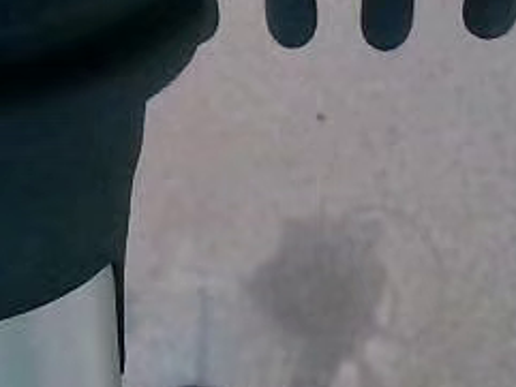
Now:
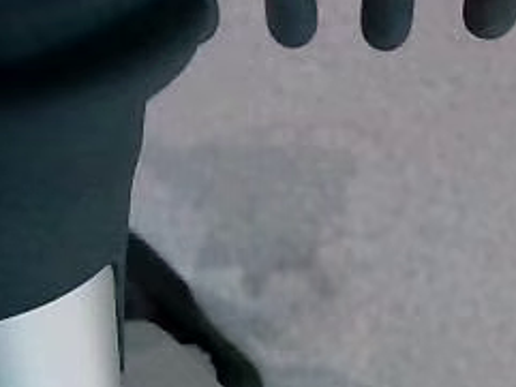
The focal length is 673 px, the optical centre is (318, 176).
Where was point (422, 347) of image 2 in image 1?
out of view
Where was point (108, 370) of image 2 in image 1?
on the gripper
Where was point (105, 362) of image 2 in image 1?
on the gripper
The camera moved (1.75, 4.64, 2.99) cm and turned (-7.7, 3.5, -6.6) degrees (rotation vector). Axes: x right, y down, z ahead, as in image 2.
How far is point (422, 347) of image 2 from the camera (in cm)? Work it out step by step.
In image 1: out of view, so can't triangulate
Depth by eye ≈ 47.8 cm
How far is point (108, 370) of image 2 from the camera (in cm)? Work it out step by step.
In image 1: it moves with the camera, so can't triangulate
Depth by eye ≈ 9.6 cm
